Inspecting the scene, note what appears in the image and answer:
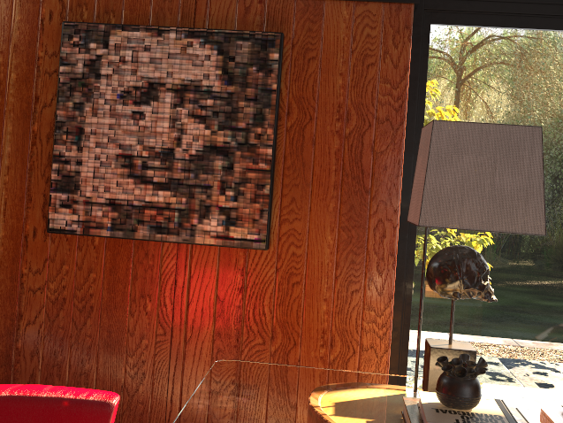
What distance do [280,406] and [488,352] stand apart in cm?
153

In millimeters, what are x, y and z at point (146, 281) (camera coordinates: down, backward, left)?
(288, -3223, 556)

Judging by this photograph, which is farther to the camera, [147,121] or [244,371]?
[147,121]

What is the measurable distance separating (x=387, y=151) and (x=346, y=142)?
17cm

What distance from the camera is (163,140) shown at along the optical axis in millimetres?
3146

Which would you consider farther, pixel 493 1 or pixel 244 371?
pixel 493 1

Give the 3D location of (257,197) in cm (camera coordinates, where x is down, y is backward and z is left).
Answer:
(-6, -312, 10)

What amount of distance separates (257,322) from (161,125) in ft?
2.91

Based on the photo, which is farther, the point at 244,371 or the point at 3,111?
the point at 3,111

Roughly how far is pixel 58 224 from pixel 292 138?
3.32 feet

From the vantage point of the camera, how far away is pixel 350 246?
10.4ft

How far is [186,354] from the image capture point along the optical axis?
3.22 meters

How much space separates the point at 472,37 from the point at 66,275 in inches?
76.0

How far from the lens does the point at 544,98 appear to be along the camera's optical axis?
3.17 m

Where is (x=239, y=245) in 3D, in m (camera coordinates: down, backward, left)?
(0.13, -3.13, 0.17)

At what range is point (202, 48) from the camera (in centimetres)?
311

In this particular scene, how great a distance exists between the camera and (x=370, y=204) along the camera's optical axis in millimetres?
3152

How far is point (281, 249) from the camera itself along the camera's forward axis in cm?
318

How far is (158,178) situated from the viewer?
314 centimetres

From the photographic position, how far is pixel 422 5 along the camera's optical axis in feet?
10.4

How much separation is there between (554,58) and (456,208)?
1.47 m
